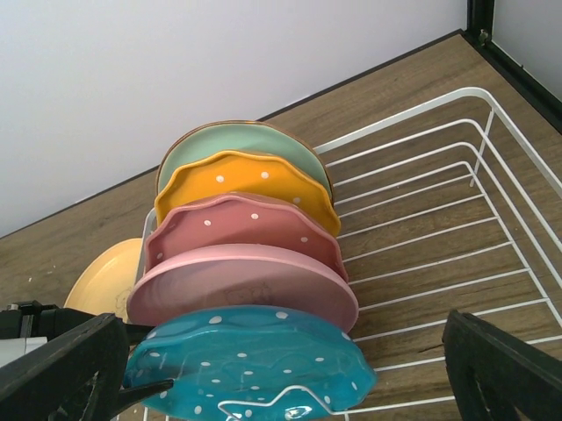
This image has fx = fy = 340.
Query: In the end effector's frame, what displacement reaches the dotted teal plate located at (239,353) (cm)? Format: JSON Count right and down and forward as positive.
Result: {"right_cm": -3.0, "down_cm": 11.2, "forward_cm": 9.4}
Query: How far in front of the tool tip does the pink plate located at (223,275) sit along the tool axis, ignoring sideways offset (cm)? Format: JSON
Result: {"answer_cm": 14.3}
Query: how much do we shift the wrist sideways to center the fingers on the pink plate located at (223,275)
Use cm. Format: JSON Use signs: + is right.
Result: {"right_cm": -4.6}
